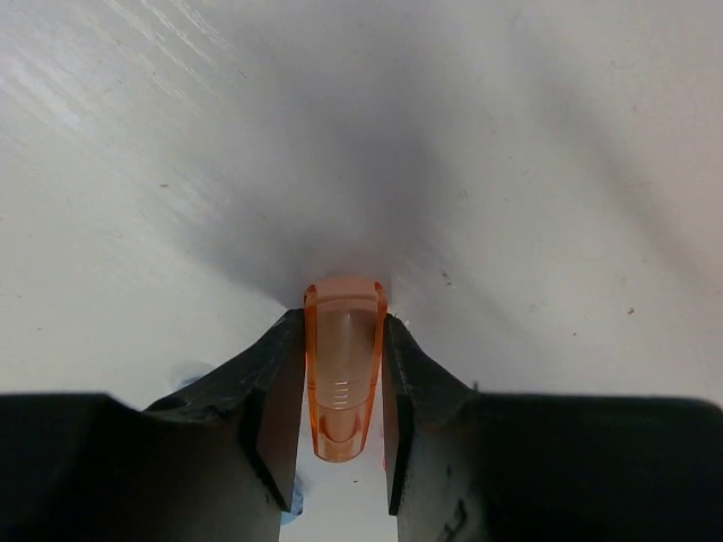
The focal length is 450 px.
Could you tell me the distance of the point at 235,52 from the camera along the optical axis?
113 millimetres

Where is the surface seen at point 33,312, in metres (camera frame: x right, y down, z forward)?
(-0.108, 0.012, 0.145)

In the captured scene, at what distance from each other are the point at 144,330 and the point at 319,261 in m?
0.066

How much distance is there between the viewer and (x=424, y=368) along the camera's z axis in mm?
96

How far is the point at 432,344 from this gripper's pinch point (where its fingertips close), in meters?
0.039

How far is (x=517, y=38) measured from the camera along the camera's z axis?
11.8cm

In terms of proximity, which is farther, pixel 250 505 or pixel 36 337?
pixel 36 337

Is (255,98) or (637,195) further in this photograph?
(637,195)

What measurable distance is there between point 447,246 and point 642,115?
0.069 meters

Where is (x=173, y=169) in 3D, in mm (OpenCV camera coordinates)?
(-54, -30, 126)

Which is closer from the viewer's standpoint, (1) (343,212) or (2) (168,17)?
(2) (168,17)

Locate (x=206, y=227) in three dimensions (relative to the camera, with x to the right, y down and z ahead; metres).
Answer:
(-0.048, -0.015, 0.136)

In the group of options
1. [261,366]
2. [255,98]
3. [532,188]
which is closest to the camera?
[261,366]

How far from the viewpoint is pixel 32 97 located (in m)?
0.114

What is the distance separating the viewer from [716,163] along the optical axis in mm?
142

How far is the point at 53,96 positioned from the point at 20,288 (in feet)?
0.210

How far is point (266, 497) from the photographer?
8.1 centimetres

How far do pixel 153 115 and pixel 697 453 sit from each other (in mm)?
131

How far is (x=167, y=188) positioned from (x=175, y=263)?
0.025 m

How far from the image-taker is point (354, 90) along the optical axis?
0.396 feet

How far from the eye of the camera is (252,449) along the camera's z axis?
0.226 feet

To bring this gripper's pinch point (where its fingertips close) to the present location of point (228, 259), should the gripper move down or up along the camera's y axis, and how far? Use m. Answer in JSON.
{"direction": "up", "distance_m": 0.022}

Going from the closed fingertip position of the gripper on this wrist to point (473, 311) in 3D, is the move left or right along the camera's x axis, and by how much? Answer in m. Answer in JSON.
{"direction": "right", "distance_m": 0.047}

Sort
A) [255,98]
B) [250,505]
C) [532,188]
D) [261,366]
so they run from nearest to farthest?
[250,505] → [261,366] → [255,98] → [532,188]

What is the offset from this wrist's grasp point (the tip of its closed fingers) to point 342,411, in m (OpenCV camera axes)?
(-0.001, 0.032, 0.008)

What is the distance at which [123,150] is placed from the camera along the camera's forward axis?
0.122 meters
